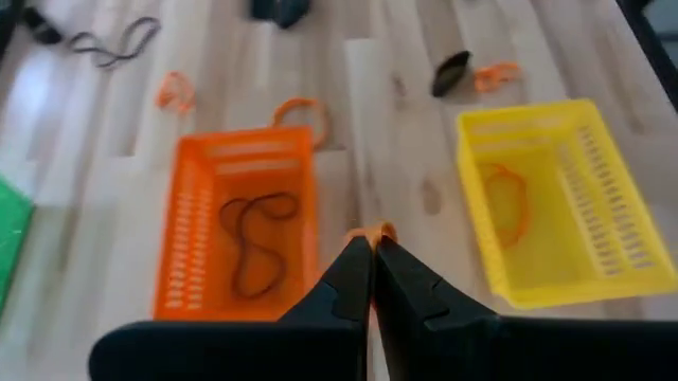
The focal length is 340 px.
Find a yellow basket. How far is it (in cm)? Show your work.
Pixel: (573, 249)
Opposite edges: (538, 105), (587, 301)
Apparent size = sqrt((587 - 538)^2 + (301 - 105)^2) = 202 px
Actual size ≈ 15.1 cm
Distance from the camera = focal length * actual size / apparent size = 340 * 15.1 / 202 = 25.4 cm
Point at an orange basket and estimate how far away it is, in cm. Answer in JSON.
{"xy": [238, 273], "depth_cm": 28.9}
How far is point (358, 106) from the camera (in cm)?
35.2
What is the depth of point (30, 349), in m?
0.276
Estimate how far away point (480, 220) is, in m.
0.266
